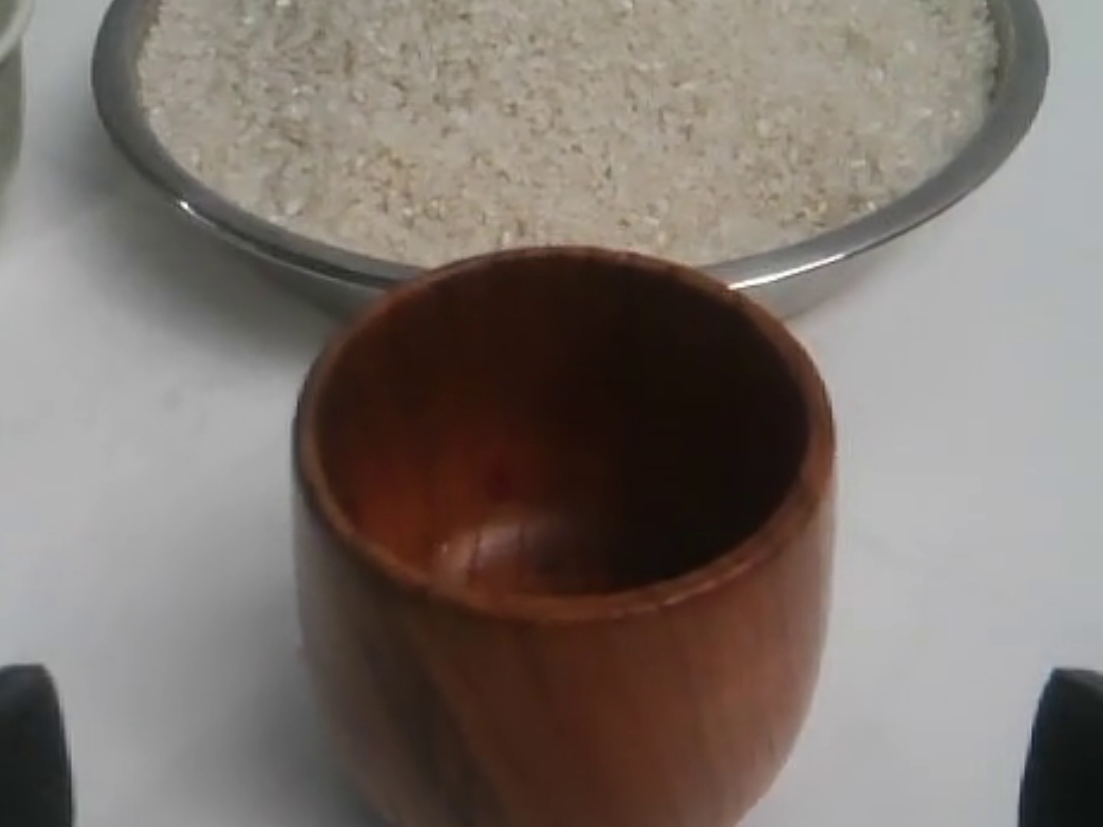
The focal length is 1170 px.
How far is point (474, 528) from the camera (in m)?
0.197
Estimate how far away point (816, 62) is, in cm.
28.6
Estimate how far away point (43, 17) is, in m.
0.385
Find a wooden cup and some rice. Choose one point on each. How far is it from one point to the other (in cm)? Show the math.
Wooden cup: pixel (564, 450), depth ≈ 19.4 cm
Rice: pixel (421, 115), depth ≈ 27.0 cm
Offset across the image ≈ 8.5 cm
Depth offset = 27.0 − 19.4 = 7.6 cm
Distance = √(offset across the image² + depth offset²) = √(8.5² + 7.6²) = 11.4 cm
